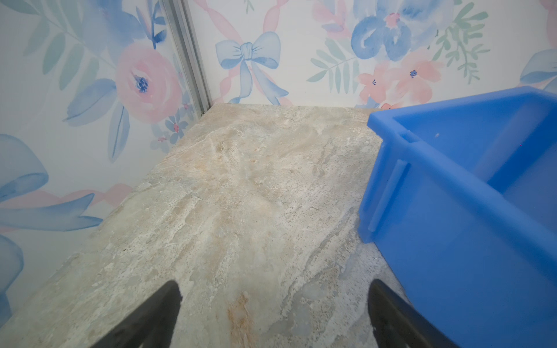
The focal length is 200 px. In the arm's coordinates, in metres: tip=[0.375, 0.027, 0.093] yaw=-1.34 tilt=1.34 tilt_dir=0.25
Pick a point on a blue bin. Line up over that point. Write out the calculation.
Blue bin: pixel (461, 241)
Spot straight below the gripper: (280, 339)
Gap right in the picture ≈ 0.103 m
Gap up in the picture ≈ 0.020 m
Picture right, in the arm's axes = (cos(yaw), sin(yaw)) = (cos(-1.34), sin(-1.34)) = (0.229, -0.973)
Picture up, in the arm's axes = (-sin(yaw), cos(yaw)) = (0.973, 0.229)
Move = gap right × picture right + gap up × picture up = 0.103 × (0.229, -0.973) + 0.020 × (0.973, 0.229) = (0.043, -0.096) m
Target = tip + move = (0.375, 0.027) + (0.043, -0.096) = (0.418, -0.069) m
Length of the move = √(0.043² + (-0.096)²) = 0.105 m
Lined up to begin with (within 0.02 m)? 0.105 ≥ 0.02, so no
